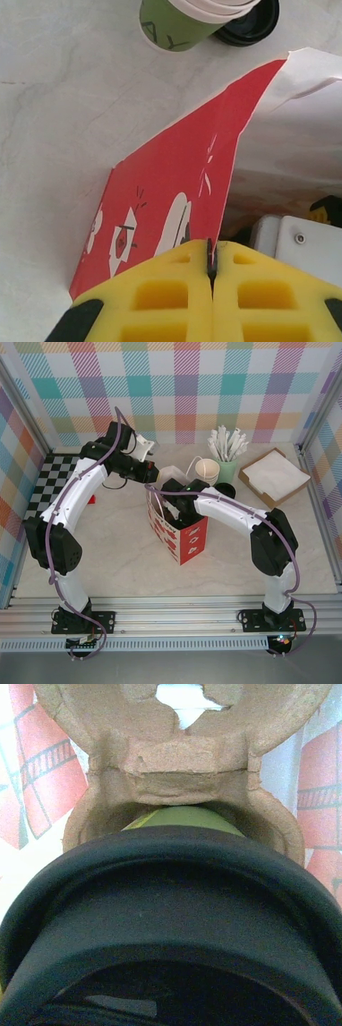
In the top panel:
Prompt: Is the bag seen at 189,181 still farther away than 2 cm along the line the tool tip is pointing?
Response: yes

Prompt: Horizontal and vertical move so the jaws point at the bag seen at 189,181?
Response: Roughly 0.8 cm to the left and 0.4 cm up.

